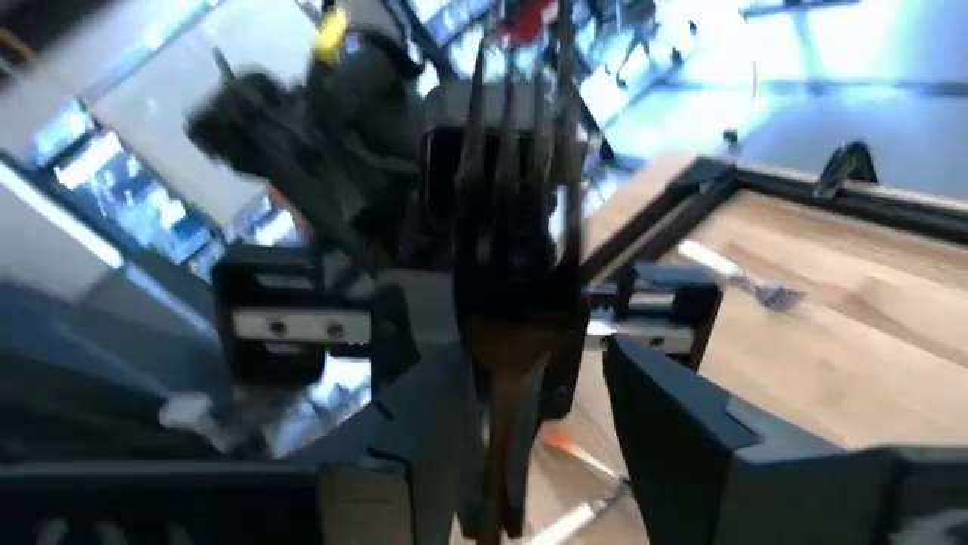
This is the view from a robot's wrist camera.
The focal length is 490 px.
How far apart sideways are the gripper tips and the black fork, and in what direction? Left: 0.5 centimeters.
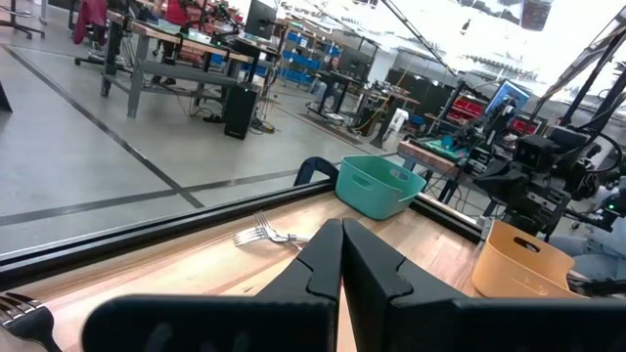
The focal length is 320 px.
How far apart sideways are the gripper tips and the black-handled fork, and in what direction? Left: 21.7 centimeters.
